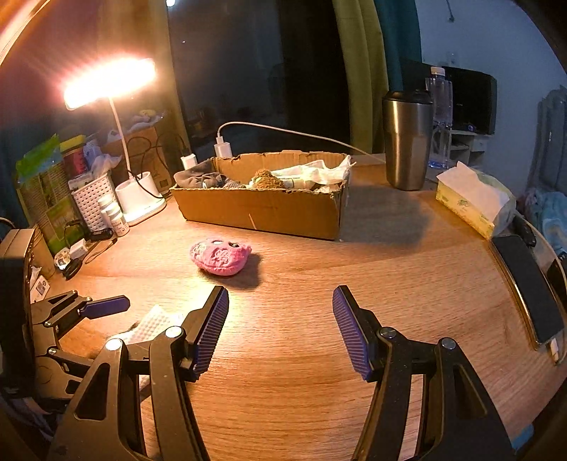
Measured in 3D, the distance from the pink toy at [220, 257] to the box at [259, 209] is 78 millimetres.
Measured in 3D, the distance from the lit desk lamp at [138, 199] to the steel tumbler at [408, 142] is 518 millimetres.
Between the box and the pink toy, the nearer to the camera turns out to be the pink toy.
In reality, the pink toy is 40 millimetres wide.
